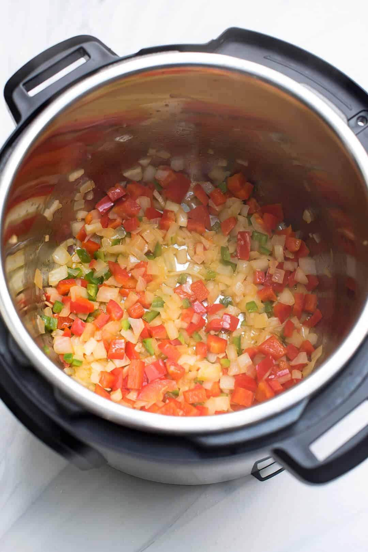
The z-distance from the camera to the pot handle near (49, 68) is 46cm.
The z-distance from the camera to the diced red bell pepper near (156, 390) is 52cm.
The z-distance from the camera to the spot at (54, 205) is 54cm.
The z-distance from the camera to the sauteed vegetable mixture is 56cm.
The z-distance from the camera to the spot at (355, 376) is 42cm.
The z-distance from the camera to the spot at (185, 251) is 58cm.
The distance between the lens and the spot at (302, 400) is 41cm.
Measured point to point, the sauteed vegetable mixture near (182, 297) and the diced red bell pepper near (156, 390) are 8cm apart.
